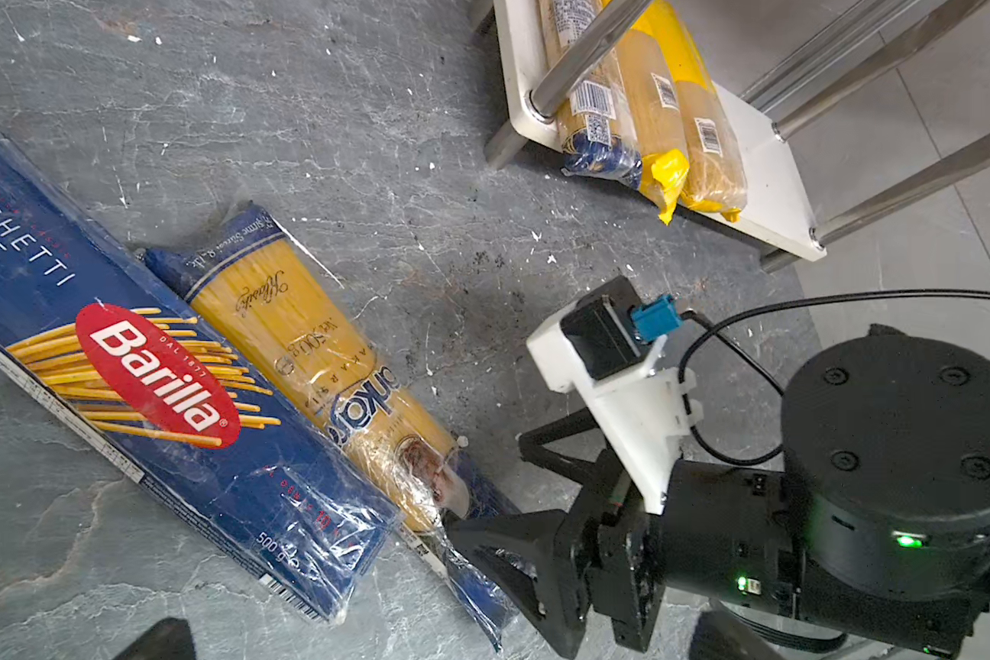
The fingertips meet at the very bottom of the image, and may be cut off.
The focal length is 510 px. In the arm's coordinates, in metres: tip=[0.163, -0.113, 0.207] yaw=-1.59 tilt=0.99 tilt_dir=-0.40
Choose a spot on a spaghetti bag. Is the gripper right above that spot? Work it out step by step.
Spaghetti bag: at (27, 276)
Going straight down, the gripper lands at: (236, 621)
Error right in the picture ≈ -0.112 m
Error up in the picture ≈ 0.127 m
Picture right, in the arm's axes = (cos(yaw), sin(yaw)) = (cos(-1.59), sin(-1.59)) = (-0.019, -1.000)
Picture up, in the arm's axes = (-sin(yaw), cos(yaw)) = (1.000, -0.019)
Move = error right · picture right + error up · picture up = -0.112 · (-0.019, -1.000) + 0.127 · (1.000, -0.019) = (0.129, 0.110) m
New position = tip + move = (0.163, -0.113) + (0.129, 0.110) = (0.292, -0.003) m
Distance to move = √(0.129² + 0.110²) = 0.170 m
Lined up (within 0.02 m)? 0.170 ≥ 0.02, so no
